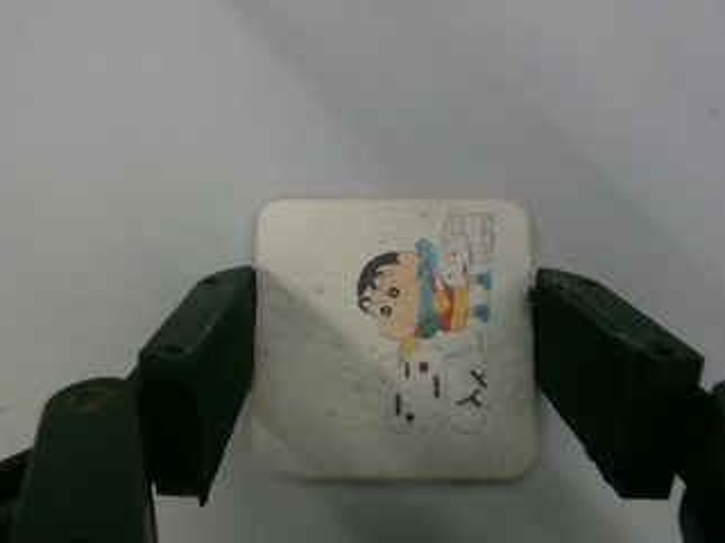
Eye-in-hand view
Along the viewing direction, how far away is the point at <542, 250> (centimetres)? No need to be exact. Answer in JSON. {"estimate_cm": 11}
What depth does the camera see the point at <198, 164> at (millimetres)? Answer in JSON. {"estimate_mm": 107}
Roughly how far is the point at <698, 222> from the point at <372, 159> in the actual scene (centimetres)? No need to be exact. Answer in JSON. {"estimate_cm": 7}
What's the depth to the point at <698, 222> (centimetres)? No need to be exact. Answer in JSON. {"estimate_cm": 11}
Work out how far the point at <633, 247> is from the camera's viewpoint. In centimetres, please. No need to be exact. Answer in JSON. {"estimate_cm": 11}
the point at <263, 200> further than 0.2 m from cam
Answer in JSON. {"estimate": false}
